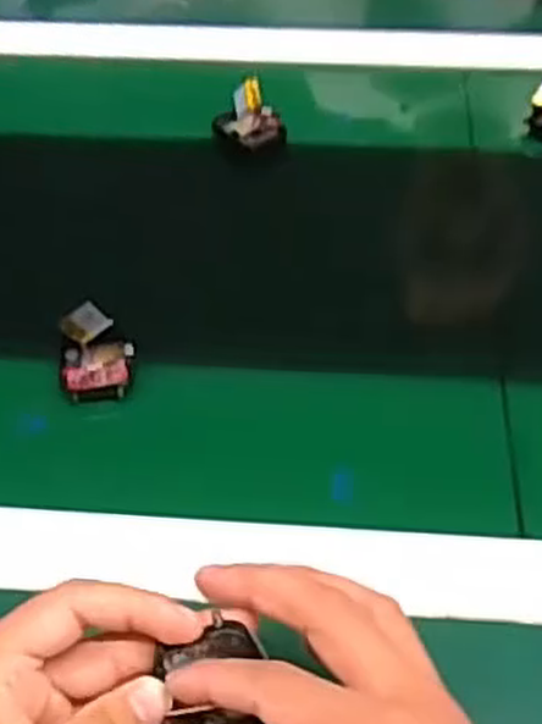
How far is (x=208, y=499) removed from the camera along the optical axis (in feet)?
1.63

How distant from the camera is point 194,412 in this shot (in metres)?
0.50

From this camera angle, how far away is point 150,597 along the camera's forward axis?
1.023ft

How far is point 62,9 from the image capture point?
2.543 feet

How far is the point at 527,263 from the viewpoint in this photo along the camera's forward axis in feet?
3.69

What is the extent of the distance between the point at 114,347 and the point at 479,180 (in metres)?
0.71

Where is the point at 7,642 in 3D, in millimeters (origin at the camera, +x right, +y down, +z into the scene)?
(-86, 92, 305)

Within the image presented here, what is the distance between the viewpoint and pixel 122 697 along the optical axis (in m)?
0.31

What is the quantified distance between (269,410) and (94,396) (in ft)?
0.30

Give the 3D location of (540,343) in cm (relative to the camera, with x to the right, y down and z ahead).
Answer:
(31.4, -1.7, 114.9)

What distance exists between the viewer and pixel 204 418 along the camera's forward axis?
1.637 ft

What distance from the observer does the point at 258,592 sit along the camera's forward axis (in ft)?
1.05

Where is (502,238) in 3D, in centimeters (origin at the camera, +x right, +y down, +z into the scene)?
(26.1, -13.5, 112.4)

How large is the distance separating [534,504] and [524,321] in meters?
0.25

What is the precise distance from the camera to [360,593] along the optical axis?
32.2cm
